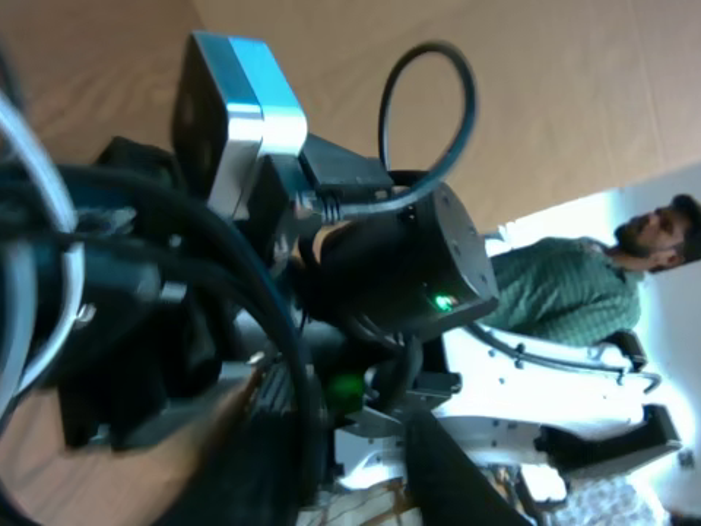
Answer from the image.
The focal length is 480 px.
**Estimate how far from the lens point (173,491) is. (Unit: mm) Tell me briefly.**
Its depth is about 486 mm.

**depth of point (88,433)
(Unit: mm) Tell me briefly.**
I'd estimate 152 mm.

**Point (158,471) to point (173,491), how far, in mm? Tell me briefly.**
Somewhere around 29 mm.

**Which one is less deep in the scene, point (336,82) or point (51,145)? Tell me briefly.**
Point (51,145) is in front.

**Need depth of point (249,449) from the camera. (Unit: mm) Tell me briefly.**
I'd estimate 74 mm.

